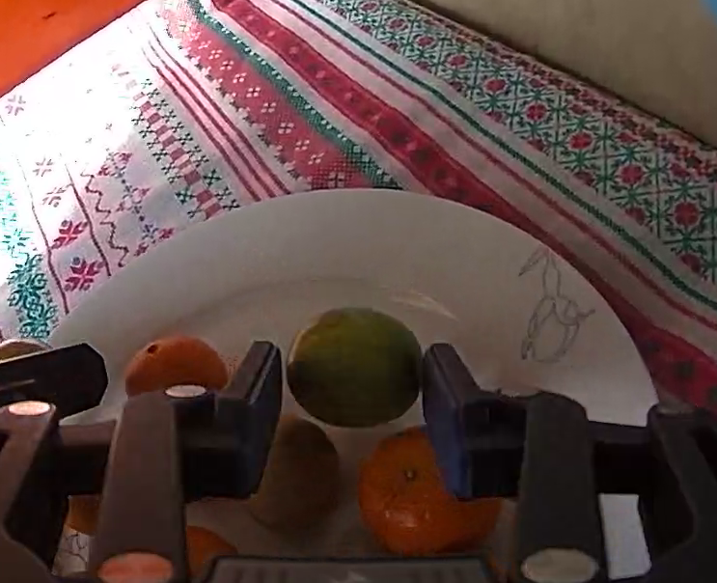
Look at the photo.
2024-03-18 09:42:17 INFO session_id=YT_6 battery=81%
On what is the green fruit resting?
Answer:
On the white plate.
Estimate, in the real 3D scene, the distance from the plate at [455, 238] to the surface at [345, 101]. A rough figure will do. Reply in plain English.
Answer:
The direct distance between the plate at [455, 238] and the surface at [345, 101] works out to 9 cm.
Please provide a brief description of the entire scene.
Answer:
A dark gripper extends over a white plate holding several round fruits, one of them green and others orange. The plate rests on a patterned cloth with red, green and white bands. Bright light falls on the cloth toward the upper left.
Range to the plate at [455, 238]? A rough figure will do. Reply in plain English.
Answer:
Seen from the camera, the plate at [455, 238] lies at a depth of 21 cm.
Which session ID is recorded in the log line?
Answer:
YT_6
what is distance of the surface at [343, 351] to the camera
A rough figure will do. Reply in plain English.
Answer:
Seen from the camera, the surface at [343, 351] lies at a depth of 14 cm.
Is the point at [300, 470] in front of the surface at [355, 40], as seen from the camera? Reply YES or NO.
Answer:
YES
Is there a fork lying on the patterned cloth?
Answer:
No, none is visible.
